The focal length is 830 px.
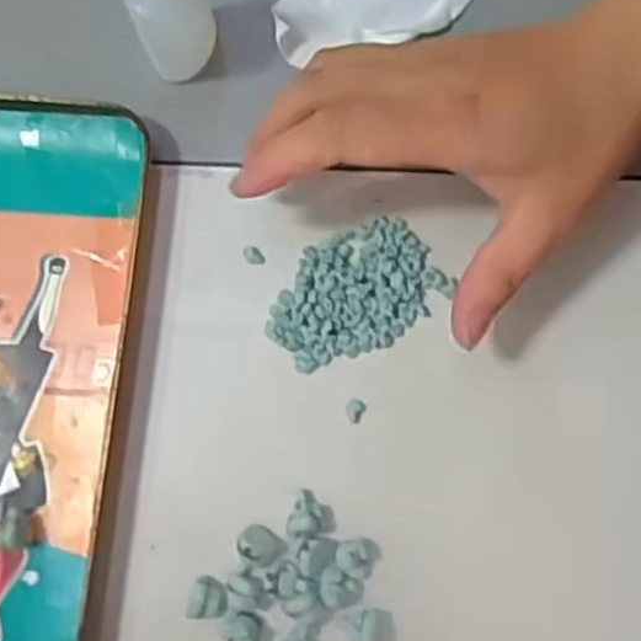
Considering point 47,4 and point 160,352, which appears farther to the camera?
point 47,4

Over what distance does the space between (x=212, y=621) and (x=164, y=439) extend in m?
0.060

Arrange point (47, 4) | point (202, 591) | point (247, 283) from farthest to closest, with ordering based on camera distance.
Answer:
1. point (47, 4)
2. point (247, 283)
3. point (202, 591)

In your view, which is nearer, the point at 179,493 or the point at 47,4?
the point at 179,493

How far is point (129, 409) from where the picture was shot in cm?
29.2

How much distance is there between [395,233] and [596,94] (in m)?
0.084

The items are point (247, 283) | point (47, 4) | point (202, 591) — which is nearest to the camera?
point (202, 591)

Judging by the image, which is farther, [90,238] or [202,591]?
[90,238]

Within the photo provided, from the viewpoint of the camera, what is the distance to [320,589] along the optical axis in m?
0.273

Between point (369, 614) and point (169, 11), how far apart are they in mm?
210

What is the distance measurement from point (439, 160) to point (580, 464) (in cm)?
11.9

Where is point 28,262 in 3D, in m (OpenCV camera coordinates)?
(-0.106, -0.021, 0.303)

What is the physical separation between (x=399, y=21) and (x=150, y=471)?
19.0cm

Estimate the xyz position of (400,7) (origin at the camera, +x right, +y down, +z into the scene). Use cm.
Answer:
(3.1, -12.2, 31.4)

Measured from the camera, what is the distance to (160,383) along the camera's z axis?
0.293 meters

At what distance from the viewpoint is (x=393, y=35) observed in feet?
1.028

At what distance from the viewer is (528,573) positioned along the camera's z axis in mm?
288

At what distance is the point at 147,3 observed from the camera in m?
0.268

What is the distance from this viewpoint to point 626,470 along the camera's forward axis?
0.955 feet

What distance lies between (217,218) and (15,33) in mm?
188

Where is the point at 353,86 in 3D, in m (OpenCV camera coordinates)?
(0.010, -0.074, 0.257)

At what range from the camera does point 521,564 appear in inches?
11.37

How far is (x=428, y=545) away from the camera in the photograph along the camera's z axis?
28.9 centimetres
